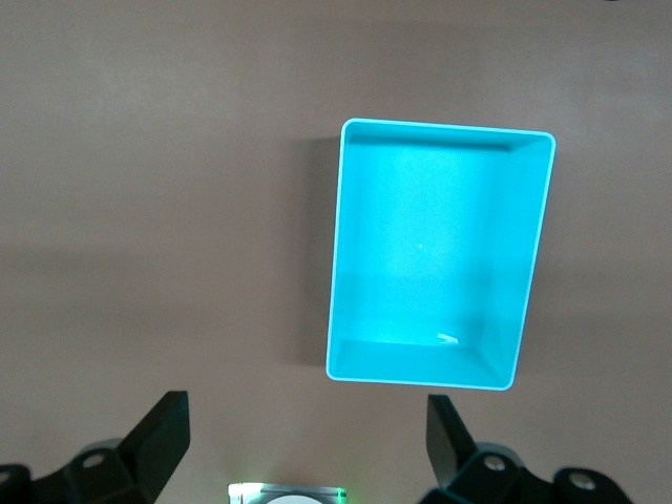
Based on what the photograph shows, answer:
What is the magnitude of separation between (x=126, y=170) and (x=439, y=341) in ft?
1.67

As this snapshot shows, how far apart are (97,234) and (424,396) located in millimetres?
539

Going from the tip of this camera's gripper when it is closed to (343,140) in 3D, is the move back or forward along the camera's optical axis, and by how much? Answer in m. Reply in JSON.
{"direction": "forward", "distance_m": 0.290}

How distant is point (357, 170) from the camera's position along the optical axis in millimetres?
552

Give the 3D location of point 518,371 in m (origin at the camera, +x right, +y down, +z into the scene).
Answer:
(0.273, 0.179, 0.614)

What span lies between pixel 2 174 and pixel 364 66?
51.7 centimetres

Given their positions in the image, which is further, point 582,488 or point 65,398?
point 65,398

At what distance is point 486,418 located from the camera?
63.2 centimetres

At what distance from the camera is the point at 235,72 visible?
0.52 meters

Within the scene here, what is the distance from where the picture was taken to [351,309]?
1.966 ft

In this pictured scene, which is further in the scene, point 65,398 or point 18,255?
point 65,398

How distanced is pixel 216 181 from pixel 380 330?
0.32 m

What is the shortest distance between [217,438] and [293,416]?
13.0 cm

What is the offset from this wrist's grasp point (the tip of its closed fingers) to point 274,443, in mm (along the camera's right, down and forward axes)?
(-91, 245, 484)

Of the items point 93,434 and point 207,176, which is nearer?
point 207,176

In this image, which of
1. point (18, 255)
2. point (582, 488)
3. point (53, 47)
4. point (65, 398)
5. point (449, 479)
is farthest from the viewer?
point (65, 398)

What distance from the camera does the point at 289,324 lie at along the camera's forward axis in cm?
60.2

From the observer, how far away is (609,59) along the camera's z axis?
514mm

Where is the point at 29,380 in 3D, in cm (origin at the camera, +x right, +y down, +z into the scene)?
(-48.1, 19.8, 62.8)

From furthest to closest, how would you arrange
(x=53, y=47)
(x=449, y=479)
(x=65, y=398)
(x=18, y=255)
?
(x=65, y=398) → (x=18, y=255) → (x=53, y=47) → (x=449, y=479)

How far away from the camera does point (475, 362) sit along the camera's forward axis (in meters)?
0.57

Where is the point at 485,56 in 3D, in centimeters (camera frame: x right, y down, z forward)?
(18.8, -25.2, 51.5)

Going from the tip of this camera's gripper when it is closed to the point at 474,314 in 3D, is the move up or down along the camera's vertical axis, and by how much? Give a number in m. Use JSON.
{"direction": "down", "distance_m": 0.030}

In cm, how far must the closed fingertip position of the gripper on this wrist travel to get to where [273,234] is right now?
42.5

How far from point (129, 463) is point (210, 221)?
484 mm

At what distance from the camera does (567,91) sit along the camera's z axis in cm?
52.4

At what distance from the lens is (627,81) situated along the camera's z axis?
520mm
